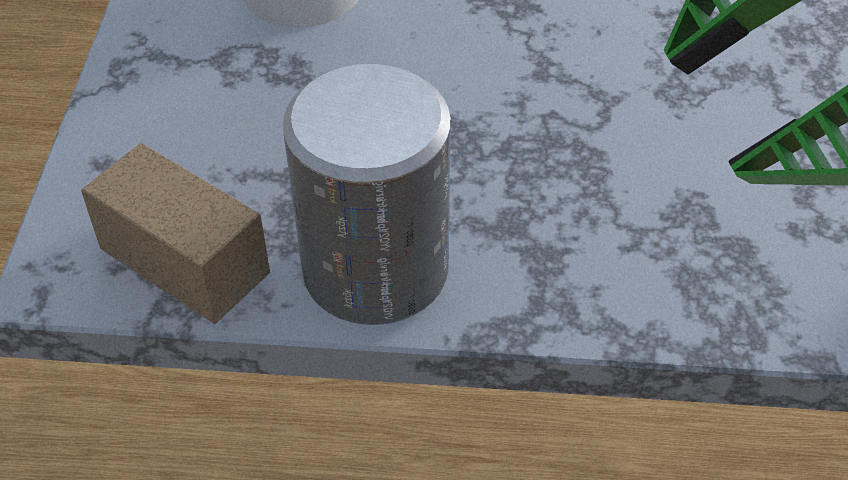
the point at (178, 406) z-depth = 1633 millimeters.
the point at (399, 216) z-depth = 530 millimeters.
the point at (349, 82) z-depth = 543 millimeters.
the box at pixel (178, 231) z-depth = 570 millimeters.
the can at pixel (370, 191) z-depth = 513 millimeters.
the point at (137, 152) z-depth = 604 millimeters.
the point at (35, 474) depth (from camera) = 1567 millimeters.
the point at (89, 422) camera depth = 1618 millimeters.
